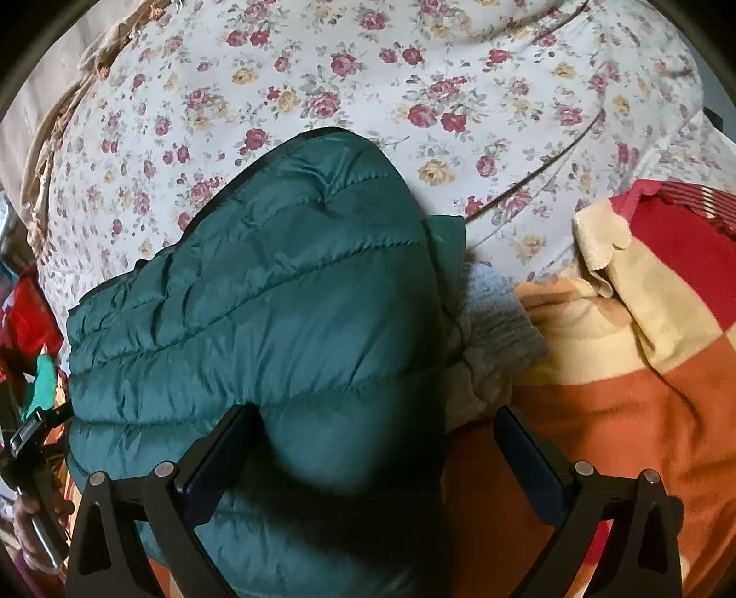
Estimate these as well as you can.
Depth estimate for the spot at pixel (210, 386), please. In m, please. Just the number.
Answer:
0.11
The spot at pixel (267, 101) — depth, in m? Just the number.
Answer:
0.20
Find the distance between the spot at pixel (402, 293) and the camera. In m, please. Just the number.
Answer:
0.10
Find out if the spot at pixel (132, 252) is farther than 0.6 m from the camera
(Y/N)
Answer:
N
